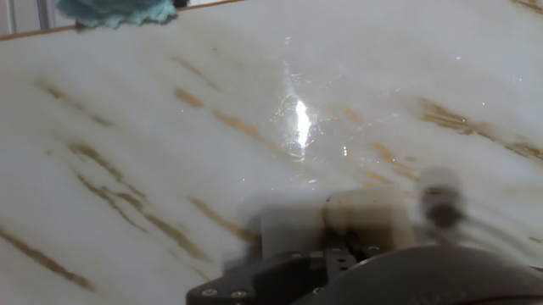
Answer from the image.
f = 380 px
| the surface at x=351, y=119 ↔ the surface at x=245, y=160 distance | 0.074 metres |
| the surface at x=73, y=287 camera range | 0.247 metres |
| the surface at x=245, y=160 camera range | 0.250 metres |
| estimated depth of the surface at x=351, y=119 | 0.250 metres |
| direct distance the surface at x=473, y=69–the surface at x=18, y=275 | 0.323 metres |
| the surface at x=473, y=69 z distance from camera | 0.250 metres |
